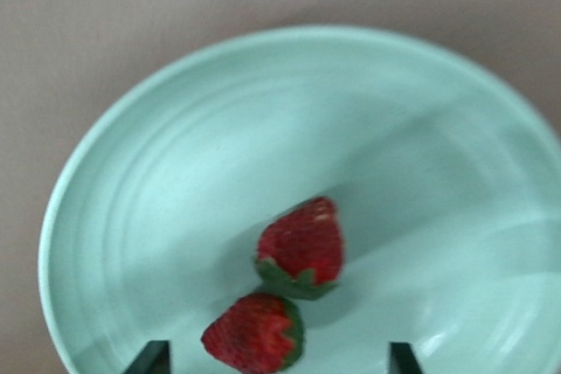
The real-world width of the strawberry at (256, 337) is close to 3.4 centimetres.
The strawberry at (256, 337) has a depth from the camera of 16.6 centimetres.
